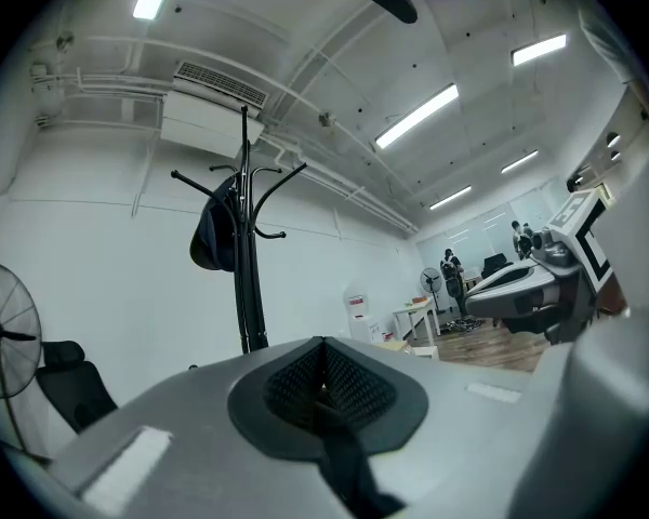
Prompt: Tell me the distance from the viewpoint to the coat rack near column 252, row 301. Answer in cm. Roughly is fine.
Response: 32 centimeters

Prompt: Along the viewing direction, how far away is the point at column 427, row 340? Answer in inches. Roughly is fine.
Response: 96 inches

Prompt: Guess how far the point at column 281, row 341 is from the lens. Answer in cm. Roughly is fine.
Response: 139 centimeters

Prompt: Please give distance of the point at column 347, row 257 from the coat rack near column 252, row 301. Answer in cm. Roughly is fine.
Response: 225 centimeters

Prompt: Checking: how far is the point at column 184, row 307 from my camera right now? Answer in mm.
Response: 944 millimeters

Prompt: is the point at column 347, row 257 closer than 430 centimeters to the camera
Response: yes

